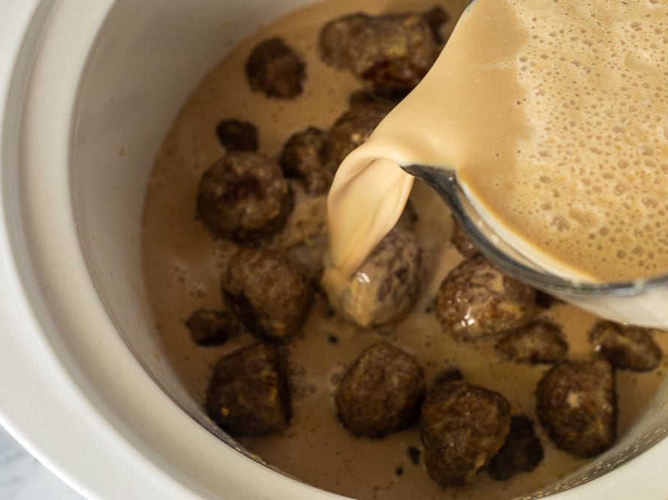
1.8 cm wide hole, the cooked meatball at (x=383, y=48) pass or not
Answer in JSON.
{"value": false}
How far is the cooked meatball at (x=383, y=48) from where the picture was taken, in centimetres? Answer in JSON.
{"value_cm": 46.9}
